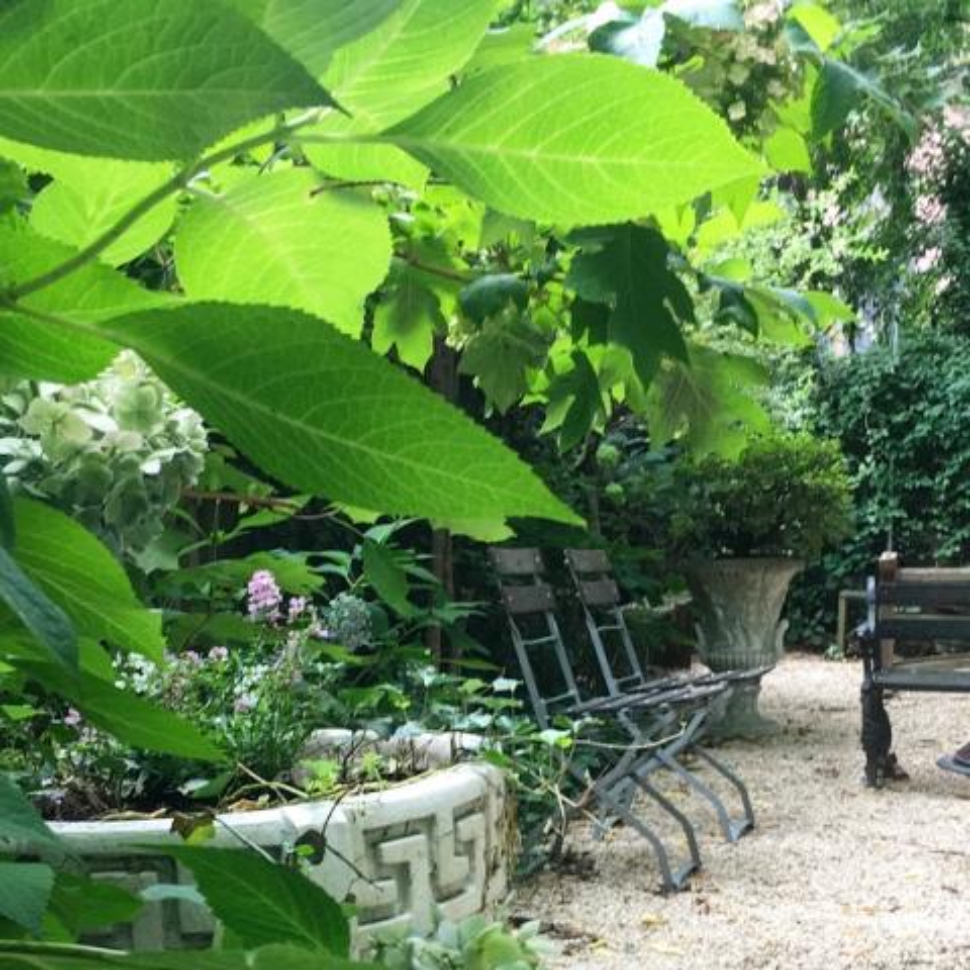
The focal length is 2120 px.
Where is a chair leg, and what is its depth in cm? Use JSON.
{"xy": [647, 833], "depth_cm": 485.6}
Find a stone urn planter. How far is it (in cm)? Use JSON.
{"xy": [348, 849], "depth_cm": 323.4}
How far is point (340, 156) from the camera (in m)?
1.923
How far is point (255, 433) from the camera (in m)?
1.882
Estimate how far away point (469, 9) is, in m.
1.899
